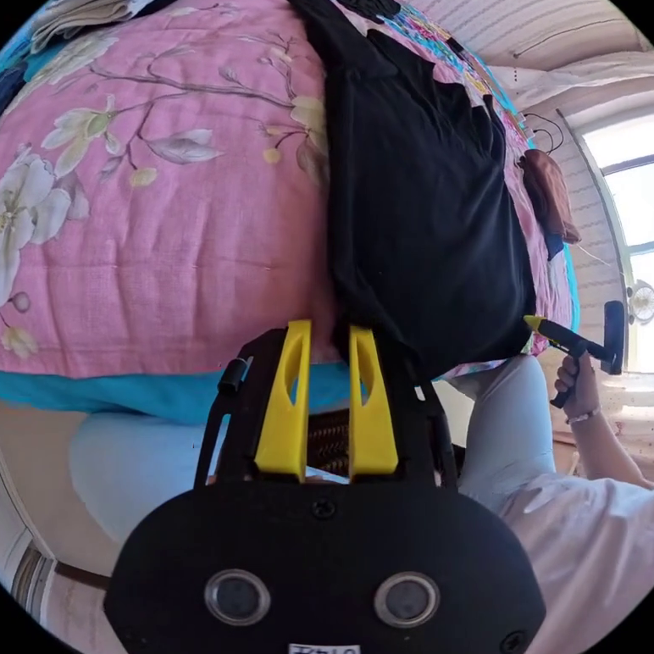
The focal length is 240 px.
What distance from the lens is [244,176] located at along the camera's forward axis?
153 millimetres

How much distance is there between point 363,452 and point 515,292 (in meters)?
0.418

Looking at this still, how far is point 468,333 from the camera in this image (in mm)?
282

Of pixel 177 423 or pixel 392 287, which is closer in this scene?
pixel 177 423

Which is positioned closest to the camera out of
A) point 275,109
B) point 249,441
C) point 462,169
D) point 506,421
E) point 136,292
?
point 249,441

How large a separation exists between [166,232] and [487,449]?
54.3 centimetres

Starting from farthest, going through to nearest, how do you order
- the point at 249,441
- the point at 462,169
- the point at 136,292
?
the point at 462,169, the point at 136,292, the point at 249,441

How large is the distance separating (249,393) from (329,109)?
0.847 feet

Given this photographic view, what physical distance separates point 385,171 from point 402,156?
0.158 ft

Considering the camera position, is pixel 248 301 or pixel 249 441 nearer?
pixel 249 441

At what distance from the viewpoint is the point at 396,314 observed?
8.87 inches

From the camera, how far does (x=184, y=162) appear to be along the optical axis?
0.130m

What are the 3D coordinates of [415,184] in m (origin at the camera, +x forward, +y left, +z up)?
(0.231, -0.100, 0.161)

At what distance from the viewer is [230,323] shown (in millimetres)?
156

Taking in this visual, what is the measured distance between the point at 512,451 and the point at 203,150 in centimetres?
57.6

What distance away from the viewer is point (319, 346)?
188 mm

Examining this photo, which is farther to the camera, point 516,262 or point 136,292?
point 516,262

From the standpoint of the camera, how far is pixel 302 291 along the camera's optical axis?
17.6 cm

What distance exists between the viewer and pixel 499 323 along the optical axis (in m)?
0.312

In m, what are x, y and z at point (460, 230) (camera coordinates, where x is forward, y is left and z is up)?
(0.264, -0.172, 0.123)

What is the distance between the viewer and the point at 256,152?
156mm

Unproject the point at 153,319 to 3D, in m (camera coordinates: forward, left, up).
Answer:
(0.131, 0.112, 0.004)

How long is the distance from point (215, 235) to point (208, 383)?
106 mm
